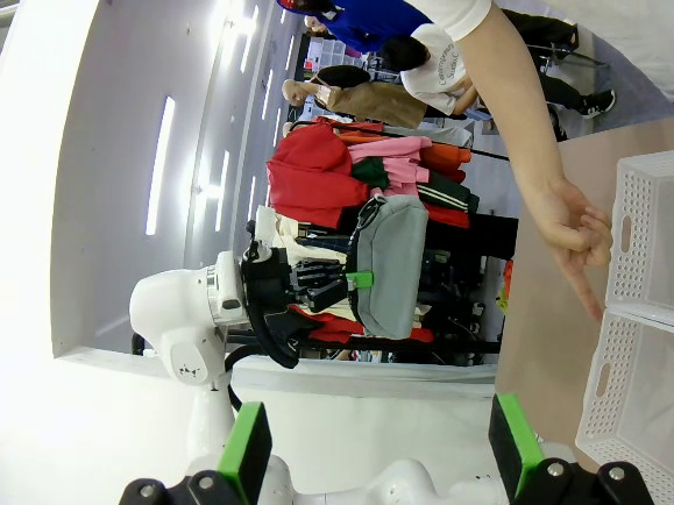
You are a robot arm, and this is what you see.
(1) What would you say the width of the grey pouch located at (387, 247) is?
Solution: Approximately 4.0 inches
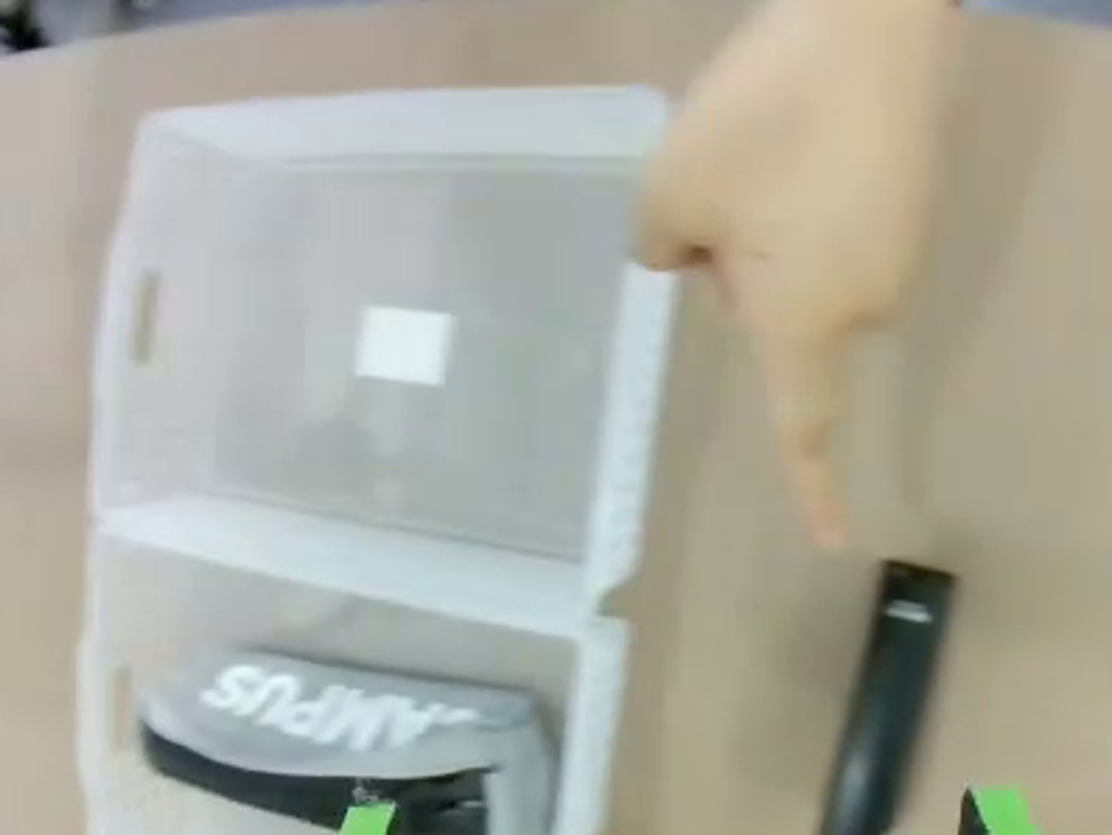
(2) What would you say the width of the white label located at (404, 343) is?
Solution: Approximately 1.4 inches
